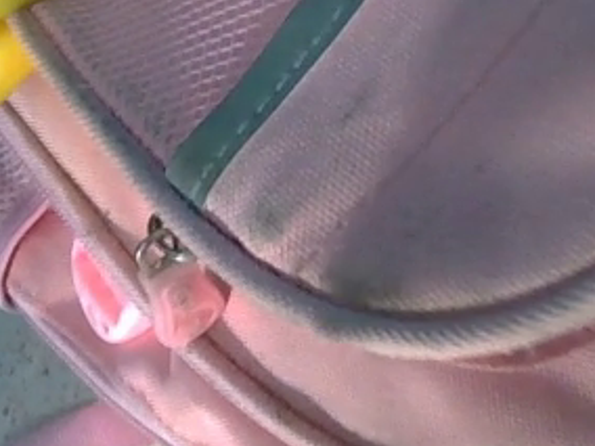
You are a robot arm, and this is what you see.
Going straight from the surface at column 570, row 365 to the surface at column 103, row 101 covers 0.083 m.
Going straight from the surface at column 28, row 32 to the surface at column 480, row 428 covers 0.098 m.
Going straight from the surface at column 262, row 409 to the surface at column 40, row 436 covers 0.147 m.
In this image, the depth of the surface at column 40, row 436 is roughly 0.266 m.
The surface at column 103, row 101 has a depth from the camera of 0.134 m.
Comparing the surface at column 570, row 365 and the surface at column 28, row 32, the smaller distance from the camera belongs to the surface at column 570, row 365.
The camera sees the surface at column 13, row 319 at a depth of 0.284 m.
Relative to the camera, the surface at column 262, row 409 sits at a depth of 0.145 m.
